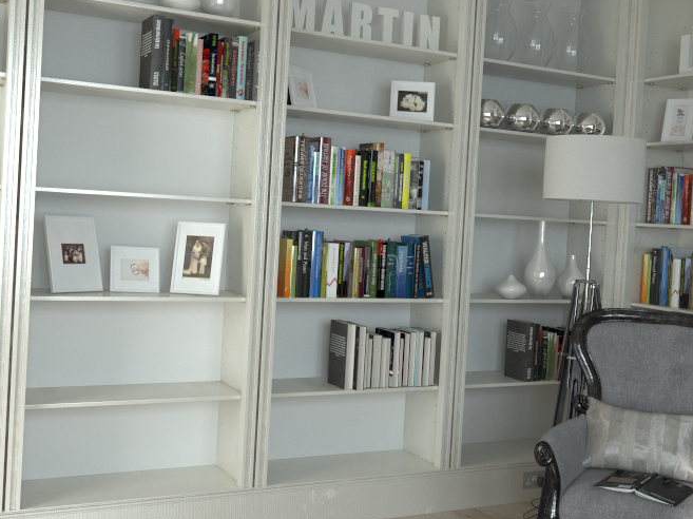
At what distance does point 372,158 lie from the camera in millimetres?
4165

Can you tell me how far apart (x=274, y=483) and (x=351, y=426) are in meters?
0.66

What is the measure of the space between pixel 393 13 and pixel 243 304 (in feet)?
4.91

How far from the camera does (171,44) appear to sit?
3705mm

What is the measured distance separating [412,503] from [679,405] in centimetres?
130

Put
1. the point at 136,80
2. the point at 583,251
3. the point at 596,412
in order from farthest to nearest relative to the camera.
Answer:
1. the point at 583,251
2. the point at 136,80
3. the point at 596,412

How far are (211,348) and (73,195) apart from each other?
899 mm

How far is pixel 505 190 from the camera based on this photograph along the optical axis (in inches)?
192

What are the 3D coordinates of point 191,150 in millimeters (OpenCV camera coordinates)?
(-677, -478, 4105)

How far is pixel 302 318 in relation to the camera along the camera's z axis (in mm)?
4397

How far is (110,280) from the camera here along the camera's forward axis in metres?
3.85

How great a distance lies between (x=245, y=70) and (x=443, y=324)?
1.47 meters

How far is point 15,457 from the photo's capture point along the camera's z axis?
3.51m

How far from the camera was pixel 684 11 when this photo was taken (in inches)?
190

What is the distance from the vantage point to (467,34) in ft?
14.0

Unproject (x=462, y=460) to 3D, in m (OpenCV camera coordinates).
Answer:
(0.56, 0.97, 4.52)

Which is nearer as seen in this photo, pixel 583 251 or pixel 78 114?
pixel 78 114

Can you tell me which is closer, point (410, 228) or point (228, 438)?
point (228, 438)

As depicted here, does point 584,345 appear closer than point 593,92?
Yes

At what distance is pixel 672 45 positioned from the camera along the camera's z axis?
4794 millimetres

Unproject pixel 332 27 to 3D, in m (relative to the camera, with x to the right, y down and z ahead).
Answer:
(-0.06, -1.03, 4.13)

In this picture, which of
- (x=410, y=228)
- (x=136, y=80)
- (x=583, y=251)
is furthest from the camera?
(x=583, y=251)

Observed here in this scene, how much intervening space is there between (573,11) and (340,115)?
153cm
